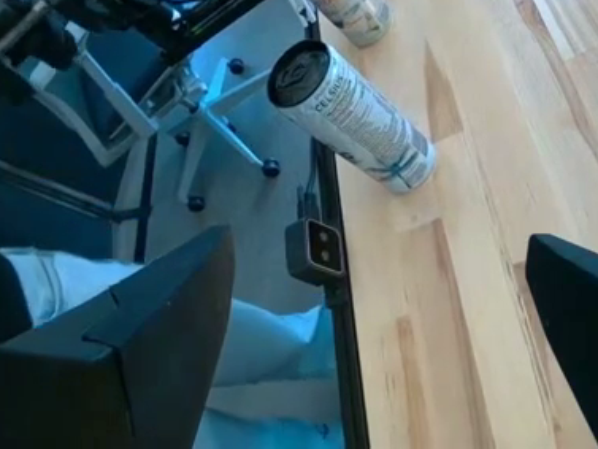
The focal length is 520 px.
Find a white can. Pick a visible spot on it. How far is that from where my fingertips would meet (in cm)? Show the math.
Where the fingertips would meet: pixel (393, 253), depth ~ 10.9 cm
White can: pixel (322, 92), depth ~ 34.4 cm
Ahead = object depth - fingertip depth = 34.4 - 10.9 = 23.5 cm
Right of the fingertips ~ -2.4 cm
Down from the fingertips ~ -6.7 cm
Straight-line distance = sqrt(ahead**2 + right**2 + down**2) = sqrt(23.5**2 + (-2.4)**2 + (-6.7)**2) = 24.6 cm
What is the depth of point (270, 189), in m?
1.818
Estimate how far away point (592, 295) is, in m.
0.085
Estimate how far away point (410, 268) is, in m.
0.424
